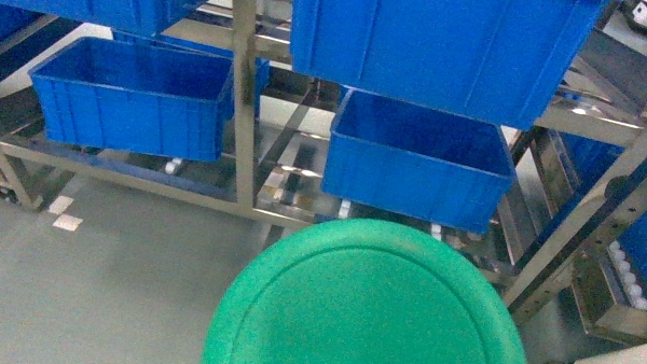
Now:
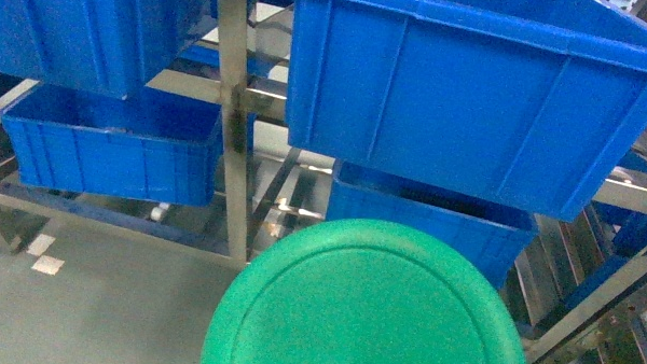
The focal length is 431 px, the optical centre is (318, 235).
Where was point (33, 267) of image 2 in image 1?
[54, 225]
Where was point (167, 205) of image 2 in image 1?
[180, 160]
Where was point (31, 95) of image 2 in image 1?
[59, 56]
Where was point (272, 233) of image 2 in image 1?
[274, 195]
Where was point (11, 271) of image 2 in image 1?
[33, 229]
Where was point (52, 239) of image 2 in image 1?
[71, 200]
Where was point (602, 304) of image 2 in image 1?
[571, 236]
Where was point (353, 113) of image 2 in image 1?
[345, 38]
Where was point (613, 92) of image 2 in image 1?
[551, 10]
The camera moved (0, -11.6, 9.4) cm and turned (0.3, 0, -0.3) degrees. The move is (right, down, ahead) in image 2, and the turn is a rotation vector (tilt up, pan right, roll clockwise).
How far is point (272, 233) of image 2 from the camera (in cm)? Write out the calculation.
In image 1: (274, 195)
Lens distortion: small
Corrected for the turn = (274, 195) rotated by (-0.3, 0, 0.3) degrees = (274, 197)
Disparity in y = 197 − 233 = -36 px
Pixels from centre = 197 − 235 = -38 px
Depth = (focal length × move down − pixels from centre × move ahead) ÷ disparity = (431 × (-11.6) − (-38) × 9.4) ÷ (-36) = (-4999.6 − (-357.2)) ÷ (-36) = -4642.4 ÷ (-36) = 129.0 cm
